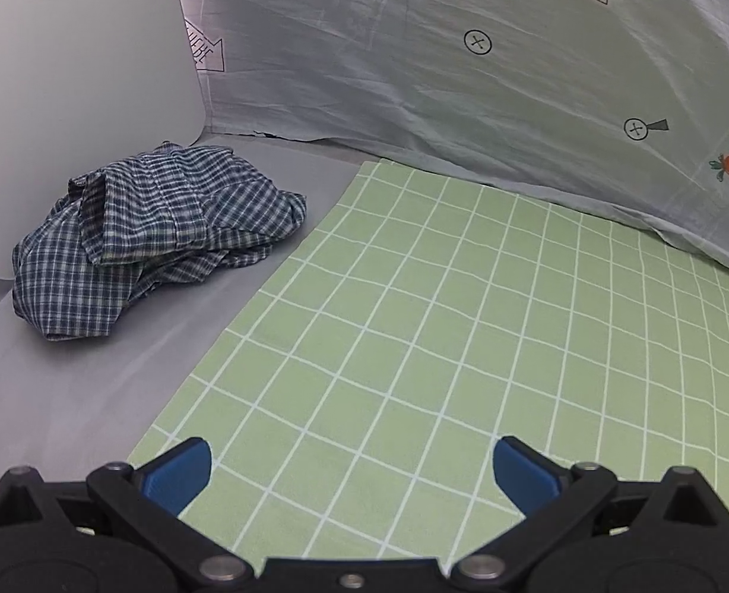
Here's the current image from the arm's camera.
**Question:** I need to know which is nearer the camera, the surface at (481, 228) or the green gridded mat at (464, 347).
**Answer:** The green gridded mat at (464, 347)

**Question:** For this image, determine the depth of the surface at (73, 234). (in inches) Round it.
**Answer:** Roughly 12in

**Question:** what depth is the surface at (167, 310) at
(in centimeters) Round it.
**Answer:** Roughly 34cm

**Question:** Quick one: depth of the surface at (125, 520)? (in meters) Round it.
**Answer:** Roughly 0.06m

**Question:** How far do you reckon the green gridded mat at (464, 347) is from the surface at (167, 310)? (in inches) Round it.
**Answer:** Roughly 10in

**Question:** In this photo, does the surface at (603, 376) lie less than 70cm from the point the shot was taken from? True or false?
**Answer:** True

